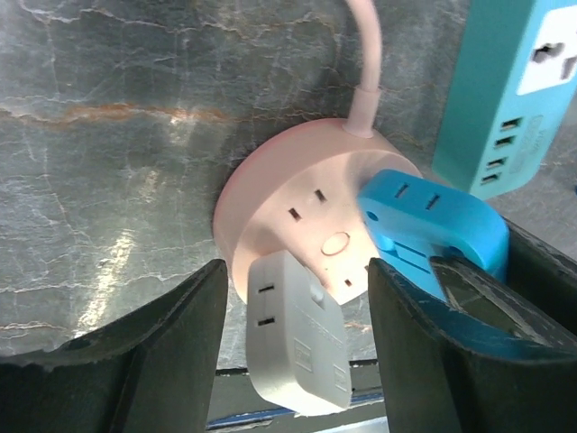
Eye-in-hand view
**Question:** how far is the white plug at [296, 334] from pixel [263, 179] in real life
Use mm. Answer in JSON.
**Answer:** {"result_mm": 60}

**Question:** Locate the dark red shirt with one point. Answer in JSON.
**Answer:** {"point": null}

**Question:** The blue plug at [425, 221] vs pixel [43, 270]: is the first one farther from the camera? Answer in JSON.
**Answer:** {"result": false}

**Question:** Point to a round pink socket. Answer in JSON.
**Answer:** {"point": [291, 180]}

